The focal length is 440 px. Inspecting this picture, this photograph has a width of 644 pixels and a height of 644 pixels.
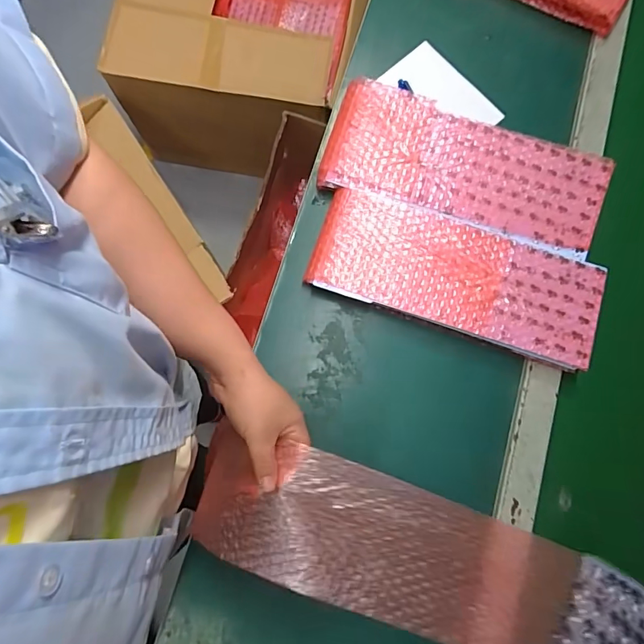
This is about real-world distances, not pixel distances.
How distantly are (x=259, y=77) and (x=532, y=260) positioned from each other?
2.913ft

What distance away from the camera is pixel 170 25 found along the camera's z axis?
102.5 cm

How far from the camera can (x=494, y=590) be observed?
40.3cm

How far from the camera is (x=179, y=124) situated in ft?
3.719

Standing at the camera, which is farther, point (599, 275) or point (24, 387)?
point (599, 275)

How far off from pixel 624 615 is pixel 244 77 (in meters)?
1.196

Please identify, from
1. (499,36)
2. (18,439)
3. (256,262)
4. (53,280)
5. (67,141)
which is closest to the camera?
(18,439)

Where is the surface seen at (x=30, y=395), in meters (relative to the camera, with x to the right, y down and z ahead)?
(-0.112, 0.028, 0.167)

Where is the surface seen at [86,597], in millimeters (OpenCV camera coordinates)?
(-103, 121, 191)

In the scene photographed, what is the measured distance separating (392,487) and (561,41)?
24.23 inches

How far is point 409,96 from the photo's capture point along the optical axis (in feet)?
1.653

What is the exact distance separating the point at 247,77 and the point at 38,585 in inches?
45.64

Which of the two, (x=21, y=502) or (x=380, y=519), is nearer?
(x=21, y=502)

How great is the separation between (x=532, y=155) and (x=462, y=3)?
0.253m

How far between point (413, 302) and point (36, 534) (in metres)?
0.386

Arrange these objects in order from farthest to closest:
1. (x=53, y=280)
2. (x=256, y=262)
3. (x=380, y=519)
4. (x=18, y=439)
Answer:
(x=256, y=262) → (x=380, y=519) → (x=53, y=280) → (x=18, y=439)

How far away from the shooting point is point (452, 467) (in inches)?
20.77

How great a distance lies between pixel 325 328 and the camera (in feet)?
1.640

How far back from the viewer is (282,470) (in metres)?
0.409

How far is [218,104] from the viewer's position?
40.20 inches

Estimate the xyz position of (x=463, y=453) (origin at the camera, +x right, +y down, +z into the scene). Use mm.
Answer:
(171, 160, 528)

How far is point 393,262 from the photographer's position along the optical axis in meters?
0.481
